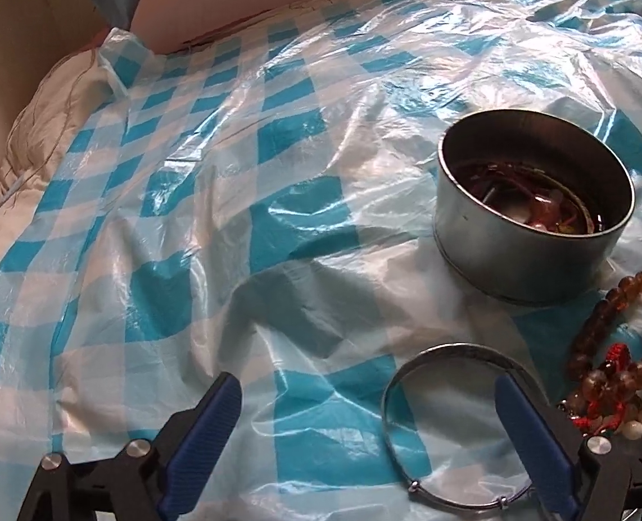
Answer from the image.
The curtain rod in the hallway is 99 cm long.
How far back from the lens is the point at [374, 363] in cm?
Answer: Approximately 13.9 cm.
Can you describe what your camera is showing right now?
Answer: Your two gripper fingers are above a shiny blue and white plastic sheet, with a round metal container, a metal bangle and some beads resting on it.
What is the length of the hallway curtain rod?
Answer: 99 cm
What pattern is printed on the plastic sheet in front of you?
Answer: Checked
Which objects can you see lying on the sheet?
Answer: Metal container, bangle, string of beads
